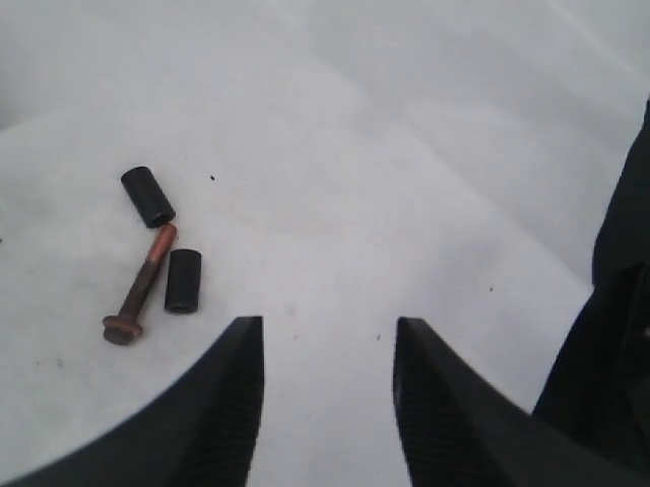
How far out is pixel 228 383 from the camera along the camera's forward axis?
3.40 inches

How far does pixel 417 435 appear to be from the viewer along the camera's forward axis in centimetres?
9.7

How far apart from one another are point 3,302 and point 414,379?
0.205 metres

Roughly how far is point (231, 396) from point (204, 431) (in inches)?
0.59

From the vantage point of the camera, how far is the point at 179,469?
0.200 feet

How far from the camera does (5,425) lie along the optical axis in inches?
8.08

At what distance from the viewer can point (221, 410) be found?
81 millimetres

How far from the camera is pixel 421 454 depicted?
95 mm

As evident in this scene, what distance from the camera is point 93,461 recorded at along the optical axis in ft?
0.208

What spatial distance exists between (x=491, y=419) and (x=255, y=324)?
0.054 m

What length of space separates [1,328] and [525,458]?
0.229m

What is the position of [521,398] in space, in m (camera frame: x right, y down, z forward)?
(0.111, 0.100, 0.288)

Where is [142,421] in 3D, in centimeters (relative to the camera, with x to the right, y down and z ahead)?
(-2.7, 2.9, 7.4)

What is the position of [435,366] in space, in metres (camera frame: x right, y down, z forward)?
(0.020, 0.026, 0.091)

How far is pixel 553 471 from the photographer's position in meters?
0.062

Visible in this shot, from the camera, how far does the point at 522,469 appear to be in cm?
6.2
